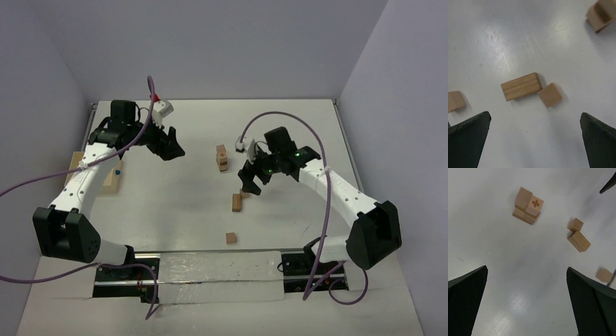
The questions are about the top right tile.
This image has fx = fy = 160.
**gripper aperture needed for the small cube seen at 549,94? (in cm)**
3.3

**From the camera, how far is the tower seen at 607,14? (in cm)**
20.0

